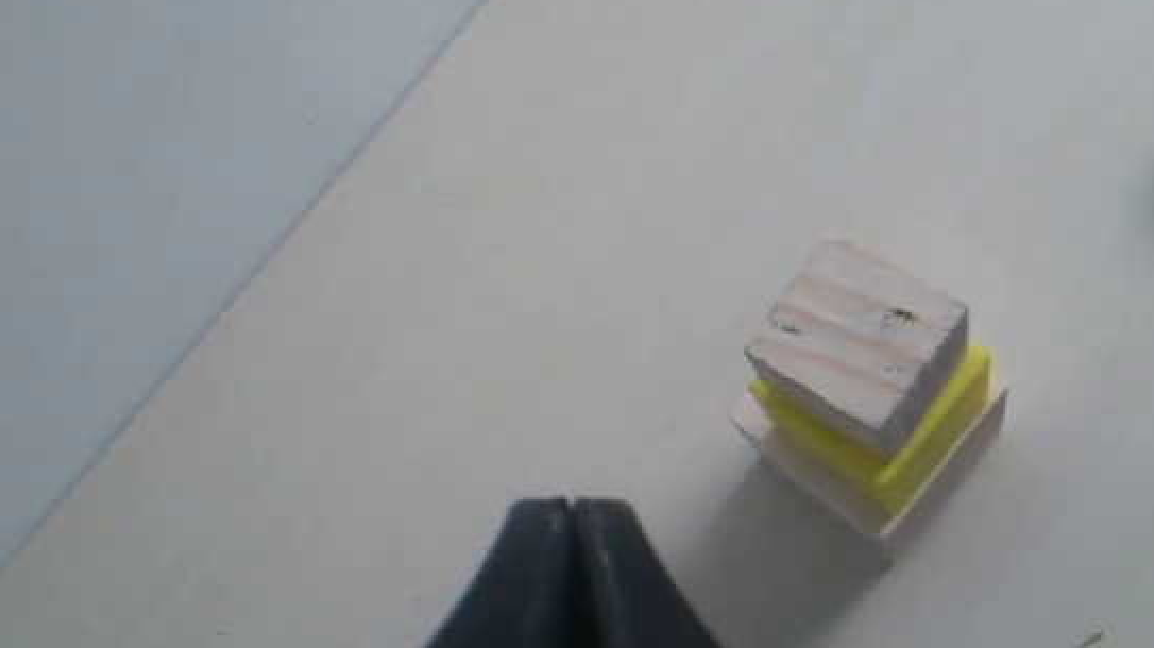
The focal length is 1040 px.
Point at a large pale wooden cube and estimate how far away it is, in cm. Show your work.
Position in the image: (859, 345)
Endpoints: (814, 413), (907, 274)
Size in pixels = √((907 - 814)² + (413 - 274)²) = 167 px
Real size ≈ 5.4 cm
Distance from the camera = focal length · real size / size in pixels = 1040 · 5.4 / 167 = 33.6 cm
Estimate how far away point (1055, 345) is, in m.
0.486
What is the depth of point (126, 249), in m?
0.574
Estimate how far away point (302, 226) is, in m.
0.659
